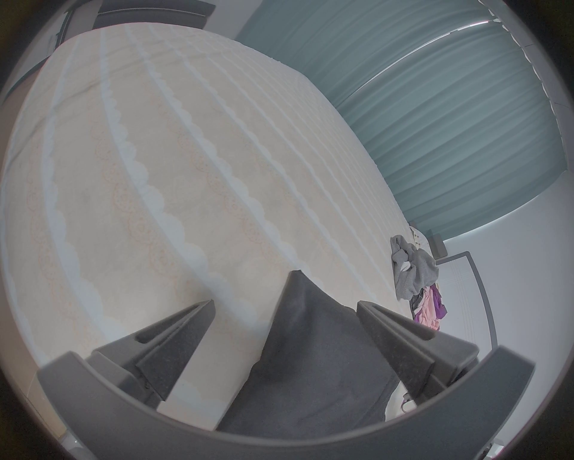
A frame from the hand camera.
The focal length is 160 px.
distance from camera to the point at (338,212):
27 cm.
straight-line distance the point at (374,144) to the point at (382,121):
21 cm.
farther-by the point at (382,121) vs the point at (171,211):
92 cm.
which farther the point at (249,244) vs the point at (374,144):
The point at (374,144).
